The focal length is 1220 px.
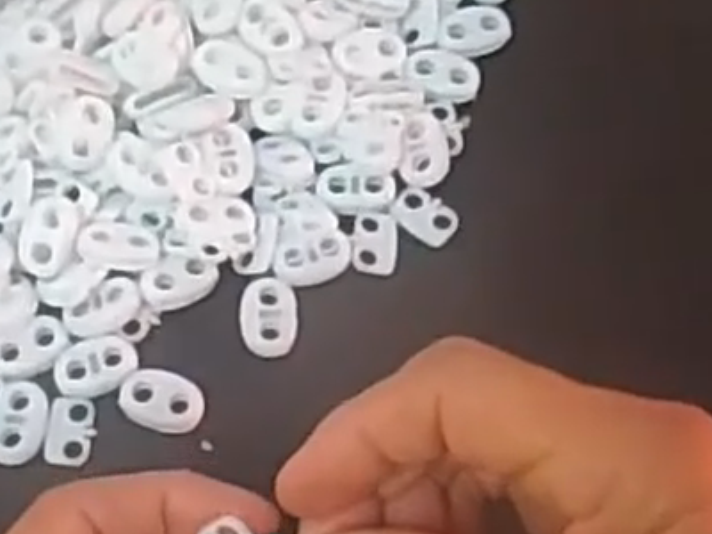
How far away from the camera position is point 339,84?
1.155ft

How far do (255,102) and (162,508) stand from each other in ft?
0.447

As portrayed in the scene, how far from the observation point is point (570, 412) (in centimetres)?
22.4

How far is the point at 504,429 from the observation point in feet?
0.746

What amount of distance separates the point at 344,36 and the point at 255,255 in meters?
0.073

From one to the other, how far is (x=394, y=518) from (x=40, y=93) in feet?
0.512

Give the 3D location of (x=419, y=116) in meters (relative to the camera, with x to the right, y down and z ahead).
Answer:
(0.017, -0.043, 0.353)

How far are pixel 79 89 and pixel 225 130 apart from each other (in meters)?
0.043

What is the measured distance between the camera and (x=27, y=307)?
32.2cm

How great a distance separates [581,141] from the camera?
0.501m

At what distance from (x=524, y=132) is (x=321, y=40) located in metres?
0.168

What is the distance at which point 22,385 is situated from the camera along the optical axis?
317mm

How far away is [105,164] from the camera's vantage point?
33.4cm

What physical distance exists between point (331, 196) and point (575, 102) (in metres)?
0.186

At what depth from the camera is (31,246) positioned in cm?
32.1

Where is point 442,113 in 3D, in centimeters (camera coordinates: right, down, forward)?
(2.4, -4.5, 36.2)

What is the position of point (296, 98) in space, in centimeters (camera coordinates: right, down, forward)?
(-1.8, -4.8, 34.8)

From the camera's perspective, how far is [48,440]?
1.024ft
